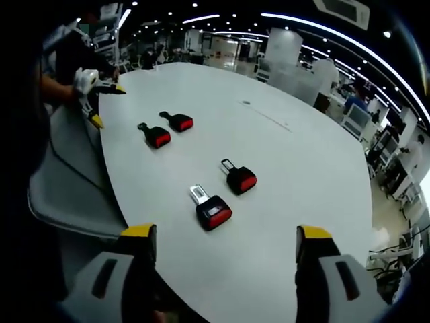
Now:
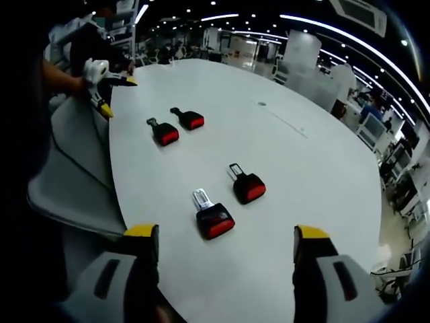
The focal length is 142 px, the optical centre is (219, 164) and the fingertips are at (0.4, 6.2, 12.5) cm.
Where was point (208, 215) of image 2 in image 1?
[207, 208]
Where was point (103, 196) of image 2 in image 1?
[102, 199]
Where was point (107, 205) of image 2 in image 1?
[106, 207]
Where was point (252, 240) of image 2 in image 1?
[249, 227]
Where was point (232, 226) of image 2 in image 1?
[230, 215]
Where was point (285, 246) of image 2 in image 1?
[282, 232]
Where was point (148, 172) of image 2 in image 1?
[144, 174]
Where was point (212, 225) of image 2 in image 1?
[211, 216]
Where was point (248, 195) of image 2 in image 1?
[242, 186]
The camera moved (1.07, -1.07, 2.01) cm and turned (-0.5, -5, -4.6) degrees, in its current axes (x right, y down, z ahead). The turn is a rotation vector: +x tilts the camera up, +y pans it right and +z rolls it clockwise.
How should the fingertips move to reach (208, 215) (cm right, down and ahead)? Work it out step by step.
Same point in image 1: (207, 208)
Lens distortion: too large to triangulate
Depth by eye ≈ 20.7 cm
Right of the camera ≈ -1.7 cm
Down from the camera ≈ 7.8 cm
From the fingertips = (right, down, depth) - fingertips = (-1.7, 7.8, 20.7) - (0.4, 6.2, 12.5) = (-2.1, 1.6, 8.2) cm
Would the fingertips close on that exact spot? no
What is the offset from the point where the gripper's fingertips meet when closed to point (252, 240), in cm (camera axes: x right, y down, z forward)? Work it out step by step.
Same point in image 1: (249, 227)
Lens distortion: too large to triangulate
Depth by eye ≈ 20.9 cm
Right of the camera ≈ 5.4 cm
Down from the camera ≈ 12.6 cm
From the fingertips = (right, down, depth) - fingertips = (5.4, 12.6, 20.9) - (0.4, 6.2, 12.5) = (5.0, 6.4, 8.4) cm
Would the fingertips close on that exact spot? no
